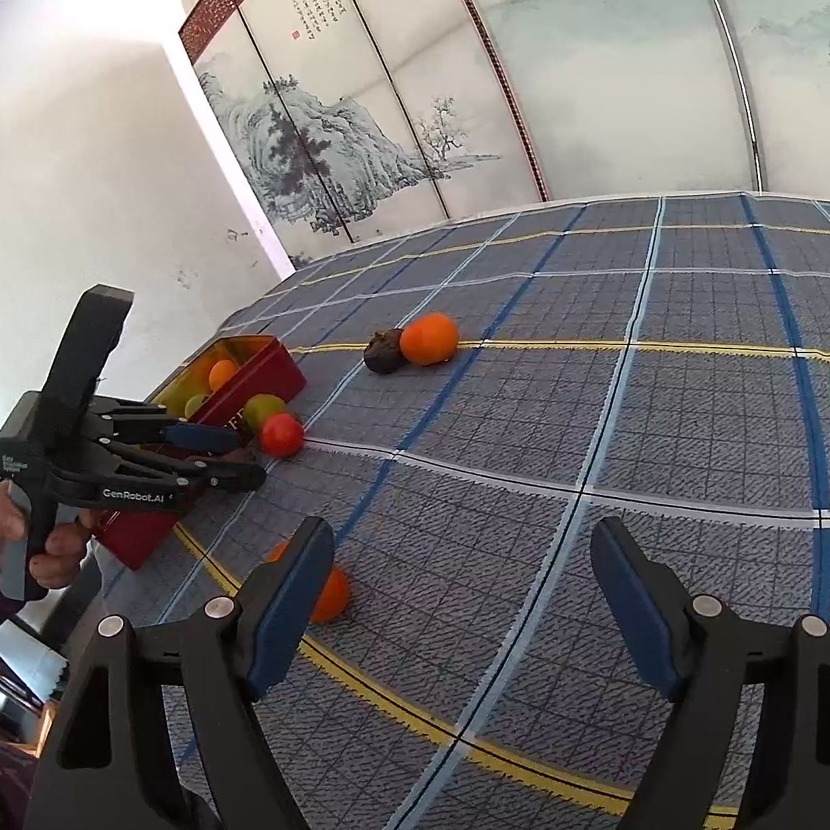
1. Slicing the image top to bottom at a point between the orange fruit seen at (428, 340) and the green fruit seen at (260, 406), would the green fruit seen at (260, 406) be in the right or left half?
left
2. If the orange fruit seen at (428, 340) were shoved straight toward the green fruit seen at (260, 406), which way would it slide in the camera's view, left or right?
left
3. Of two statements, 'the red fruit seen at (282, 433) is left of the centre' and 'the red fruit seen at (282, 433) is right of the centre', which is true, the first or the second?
the first
